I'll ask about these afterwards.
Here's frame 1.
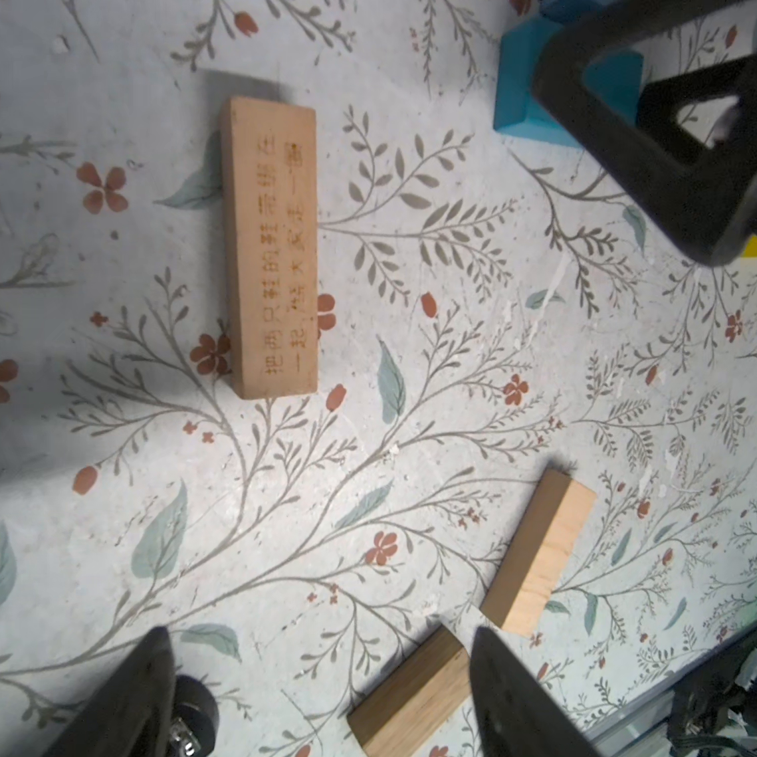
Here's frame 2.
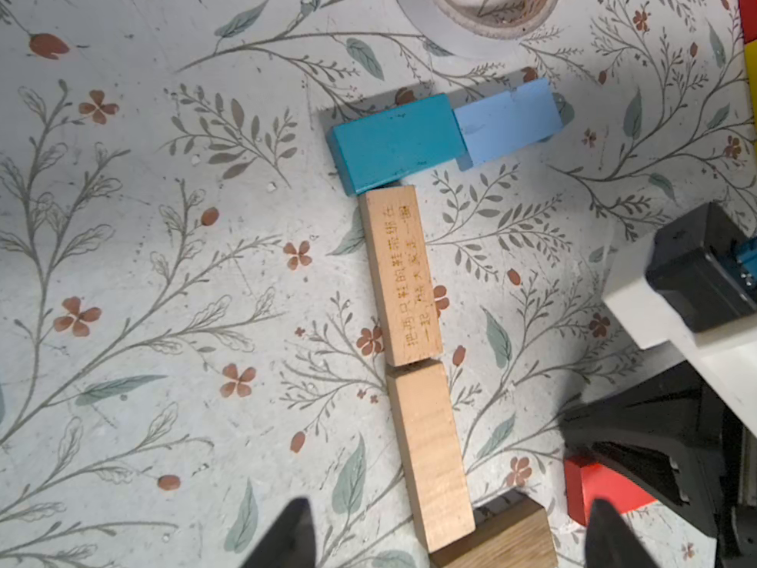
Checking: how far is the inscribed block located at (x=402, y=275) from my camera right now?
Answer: Approximately 23.3cm.
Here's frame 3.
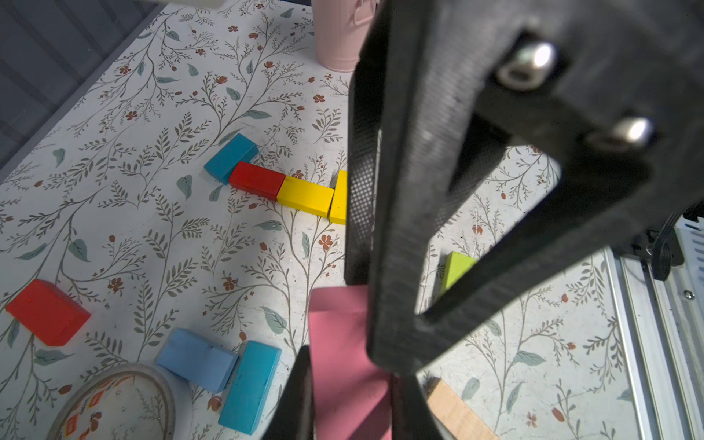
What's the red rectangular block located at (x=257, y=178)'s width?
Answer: Approximately 3.1cm.
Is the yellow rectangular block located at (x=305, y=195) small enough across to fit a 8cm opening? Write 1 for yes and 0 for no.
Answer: 1
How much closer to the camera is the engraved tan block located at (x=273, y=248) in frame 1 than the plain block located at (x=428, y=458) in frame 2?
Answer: 10.8cm.
